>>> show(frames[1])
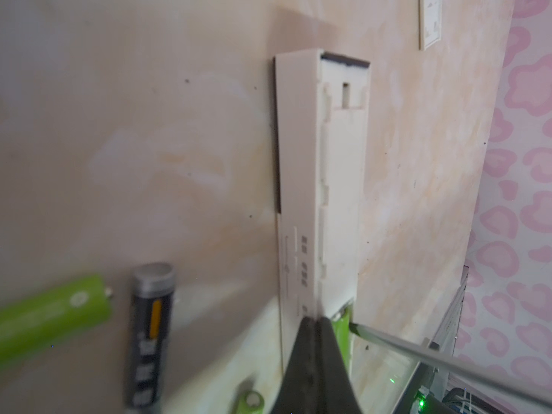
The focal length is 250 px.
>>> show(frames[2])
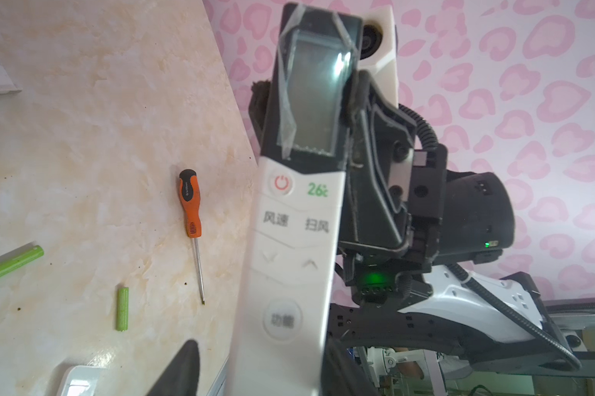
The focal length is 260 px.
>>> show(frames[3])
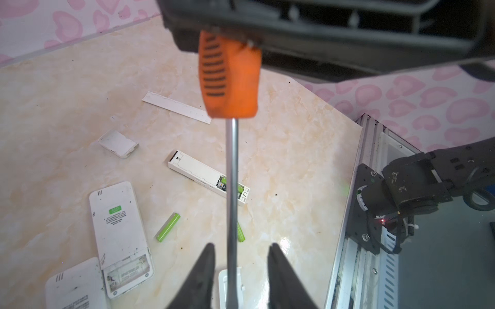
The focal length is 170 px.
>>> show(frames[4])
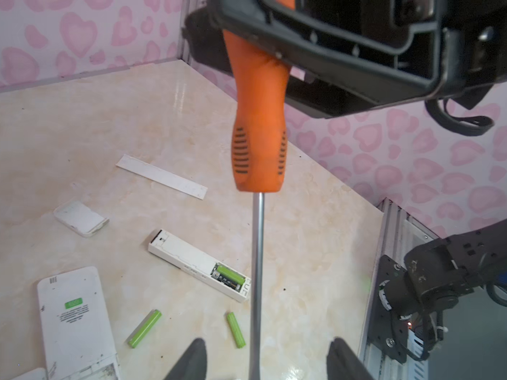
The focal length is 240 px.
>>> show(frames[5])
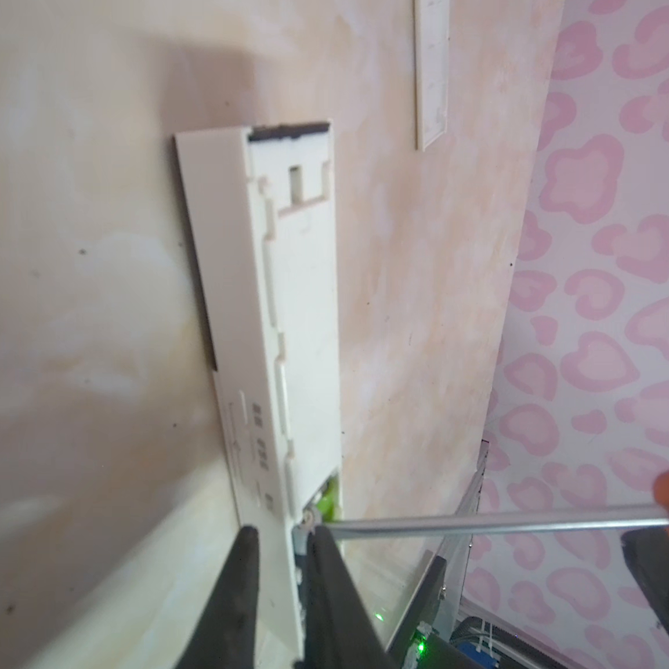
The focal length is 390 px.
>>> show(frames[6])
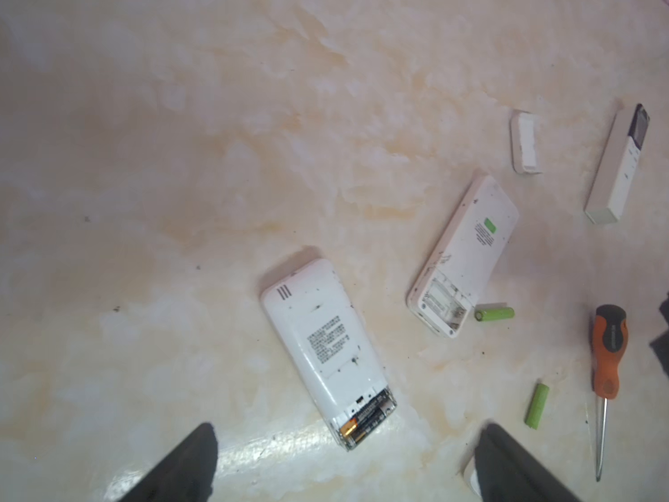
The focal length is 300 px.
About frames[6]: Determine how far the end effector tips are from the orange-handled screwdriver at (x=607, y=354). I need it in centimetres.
approx. 39.3 cm
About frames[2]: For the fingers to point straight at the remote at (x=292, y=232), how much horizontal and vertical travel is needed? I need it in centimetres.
right by 1.1 cm, up by 4.4 cm
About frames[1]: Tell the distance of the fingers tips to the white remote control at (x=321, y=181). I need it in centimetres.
approx. 5.4 cm
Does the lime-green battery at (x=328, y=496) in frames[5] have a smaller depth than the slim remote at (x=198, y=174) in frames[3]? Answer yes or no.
yes
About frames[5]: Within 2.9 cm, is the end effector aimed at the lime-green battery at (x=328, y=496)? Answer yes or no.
yes
